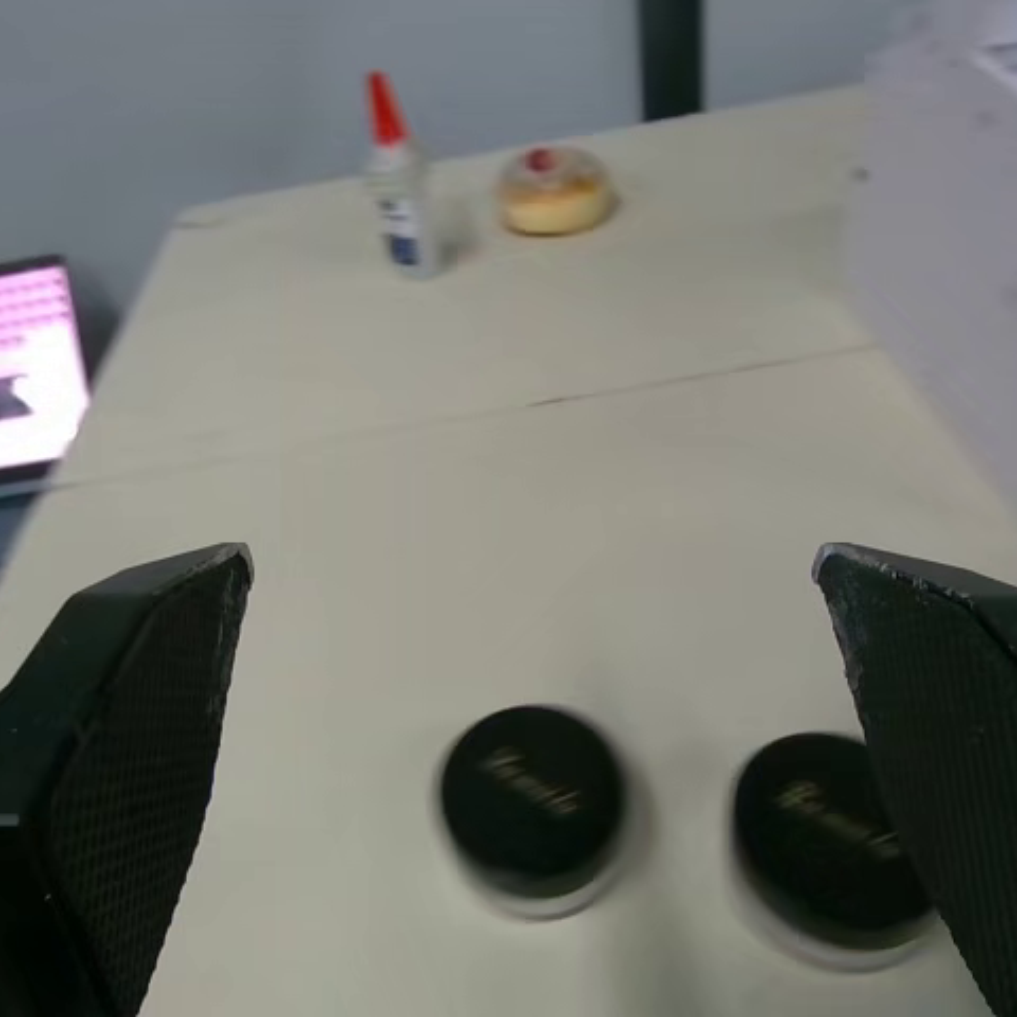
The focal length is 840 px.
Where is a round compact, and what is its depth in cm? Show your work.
Position in the image: (530, 782)
Endpoints: (492, 717), (586, 905)
Size in the image = √((586 − 492)² + (905 − 717)²) = 210 px
Physical size ≈ 5.4 cm
Depth = focal length × physical size ÷ size in the image = 840 × 5.4 ÷ 210 = 21.6 cm
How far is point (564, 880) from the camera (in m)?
0.206
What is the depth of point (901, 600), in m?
0.084
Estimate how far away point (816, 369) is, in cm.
38.7
